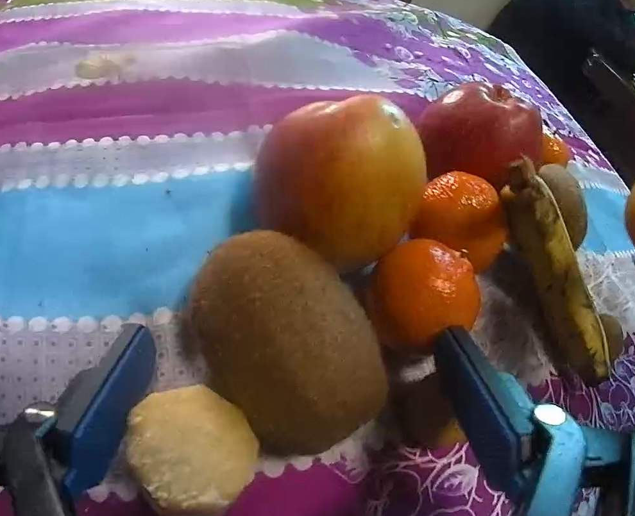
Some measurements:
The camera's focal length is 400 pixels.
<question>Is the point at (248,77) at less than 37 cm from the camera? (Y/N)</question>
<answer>Y</answer>
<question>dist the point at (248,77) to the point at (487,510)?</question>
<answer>26.2 cm</answer>
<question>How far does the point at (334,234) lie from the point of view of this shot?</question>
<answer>11.8 cm</answer>
